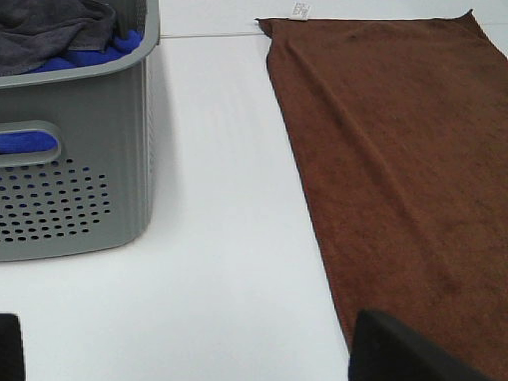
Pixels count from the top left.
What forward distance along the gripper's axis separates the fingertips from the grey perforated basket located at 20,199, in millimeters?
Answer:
250 millimeters.
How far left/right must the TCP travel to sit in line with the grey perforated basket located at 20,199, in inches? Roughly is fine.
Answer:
Left by 5 inches.
